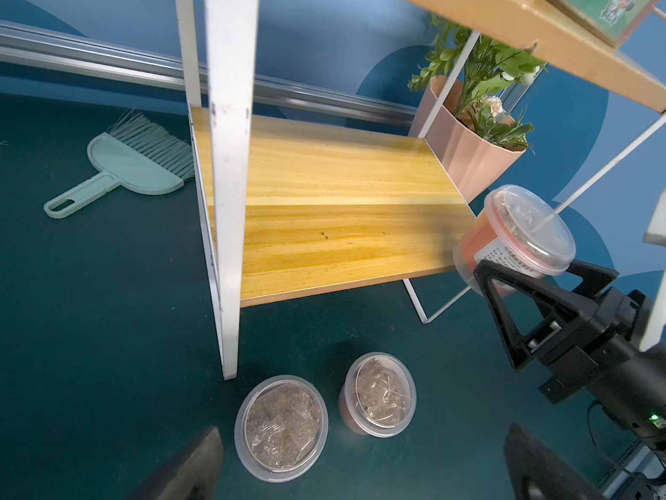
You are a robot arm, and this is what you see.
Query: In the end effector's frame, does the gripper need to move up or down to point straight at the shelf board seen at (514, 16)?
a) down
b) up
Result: b) up
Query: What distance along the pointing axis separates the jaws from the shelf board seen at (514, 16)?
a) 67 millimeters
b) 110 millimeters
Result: a) 67 millimeters
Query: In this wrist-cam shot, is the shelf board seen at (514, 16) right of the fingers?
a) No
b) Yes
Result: b) Yes
